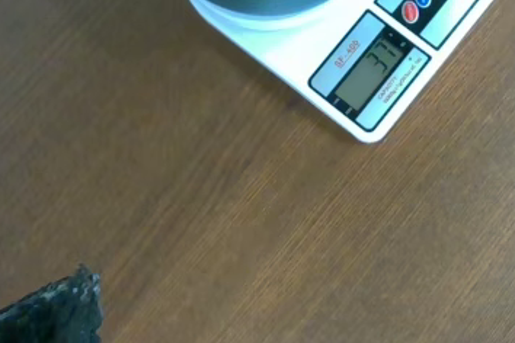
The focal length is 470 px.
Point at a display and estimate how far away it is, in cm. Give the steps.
Pixel: (374, 67)
Edges: (345, 103), (392, 45)
Span in the image = √((392 - 345)² + (103 - 45)²) = 75 px
Actual span ≈ 5.1 cm
Distance = focal length · actual span / span in the image = 470 · 5.1 / 75 = 32.0 cm
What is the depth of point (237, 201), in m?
0.331
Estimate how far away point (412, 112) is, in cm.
33.0
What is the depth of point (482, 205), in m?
0.311
